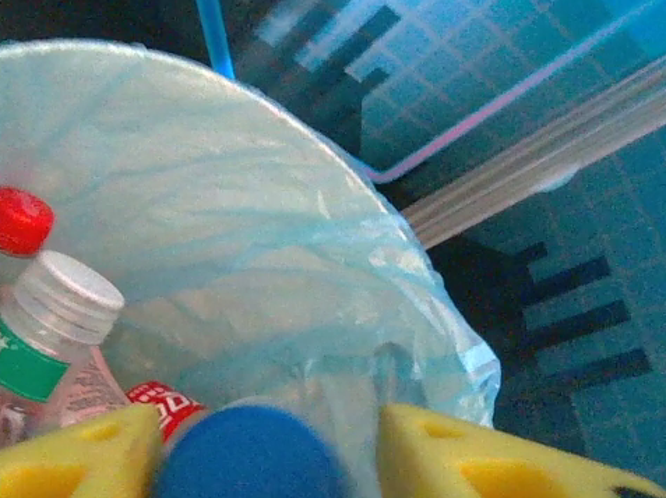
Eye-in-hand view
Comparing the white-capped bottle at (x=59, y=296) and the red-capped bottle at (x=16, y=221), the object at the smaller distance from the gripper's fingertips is the white-capped bottle.
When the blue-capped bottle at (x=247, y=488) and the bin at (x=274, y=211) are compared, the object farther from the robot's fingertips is the bin.
